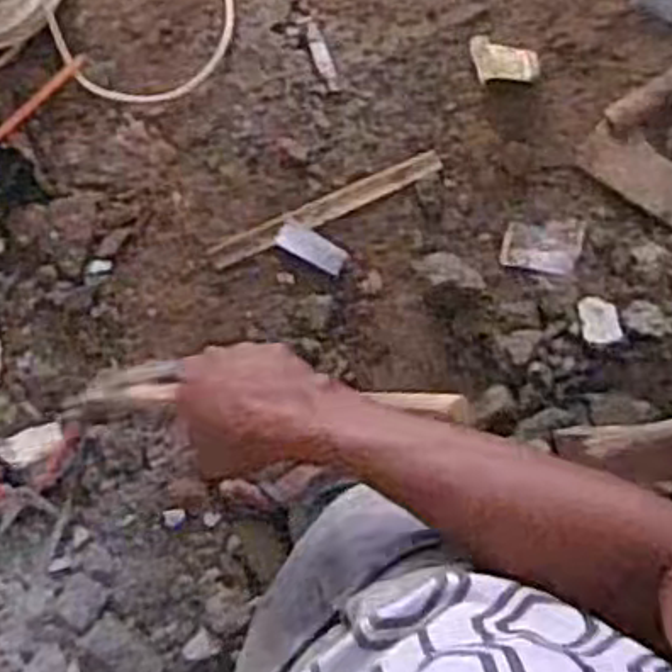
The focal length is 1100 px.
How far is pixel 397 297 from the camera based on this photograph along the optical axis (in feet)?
4.984

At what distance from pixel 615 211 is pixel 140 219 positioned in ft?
2.183

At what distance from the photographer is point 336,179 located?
60.07 inches

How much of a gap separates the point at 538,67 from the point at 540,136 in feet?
0.320

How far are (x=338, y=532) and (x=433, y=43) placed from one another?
1.034 m

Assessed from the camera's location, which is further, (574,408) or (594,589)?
(574,408)

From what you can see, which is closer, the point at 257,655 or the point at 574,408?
the point at 257,655

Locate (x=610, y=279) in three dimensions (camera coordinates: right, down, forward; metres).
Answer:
(0.382, -0.080, 1.541)

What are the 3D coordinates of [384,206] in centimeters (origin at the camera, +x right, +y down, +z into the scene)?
(6.7, -18.1, 152.9)

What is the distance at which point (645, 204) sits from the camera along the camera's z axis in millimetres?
1548

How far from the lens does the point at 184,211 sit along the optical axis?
1.519 metres

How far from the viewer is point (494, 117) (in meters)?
1.560

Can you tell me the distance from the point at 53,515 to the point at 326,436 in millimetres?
943

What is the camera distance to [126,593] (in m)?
1.437

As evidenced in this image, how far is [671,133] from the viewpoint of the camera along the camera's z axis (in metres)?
1.560

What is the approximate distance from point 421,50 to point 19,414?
2.464 ft

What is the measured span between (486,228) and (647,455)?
476 millimetres

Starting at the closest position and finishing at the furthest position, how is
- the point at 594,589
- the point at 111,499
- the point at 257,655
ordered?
the point at 594,589
the point at 257,655
the point at 111,499

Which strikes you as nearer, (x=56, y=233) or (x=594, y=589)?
(x=594, y=589)

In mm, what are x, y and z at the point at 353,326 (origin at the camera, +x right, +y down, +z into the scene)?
(24, -13, 1513)

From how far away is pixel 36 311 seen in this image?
1.468 metres

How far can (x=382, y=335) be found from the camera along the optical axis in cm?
151.3

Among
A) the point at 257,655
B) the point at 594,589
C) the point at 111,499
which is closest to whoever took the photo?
the point at 594,589
